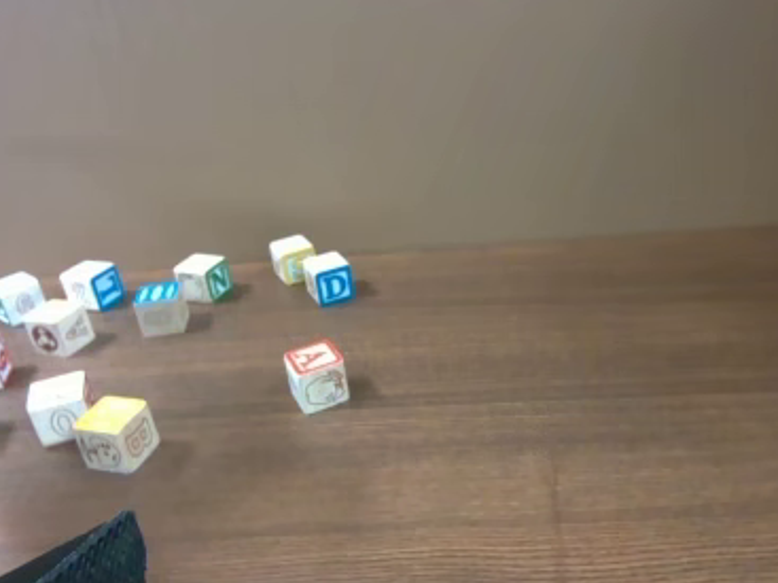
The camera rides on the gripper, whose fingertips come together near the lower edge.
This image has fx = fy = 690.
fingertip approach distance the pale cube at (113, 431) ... 24 centimeters
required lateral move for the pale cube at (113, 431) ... Left
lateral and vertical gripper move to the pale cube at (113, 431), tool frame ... Left 20 centimeters; down 15 centimeters
